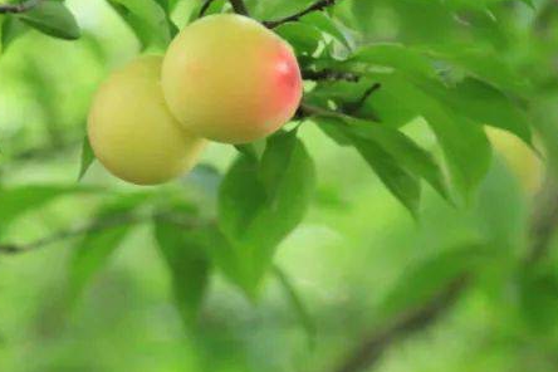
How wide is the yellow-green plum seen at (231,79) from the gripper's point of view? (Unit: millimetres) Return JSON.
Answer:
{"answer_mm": 40}
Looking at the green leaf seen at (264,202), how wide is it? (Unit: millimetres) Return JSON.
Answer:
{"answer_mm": 28}
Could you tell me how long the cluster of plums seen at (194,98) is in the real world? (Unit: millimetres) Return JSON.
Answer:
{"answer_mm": 63}
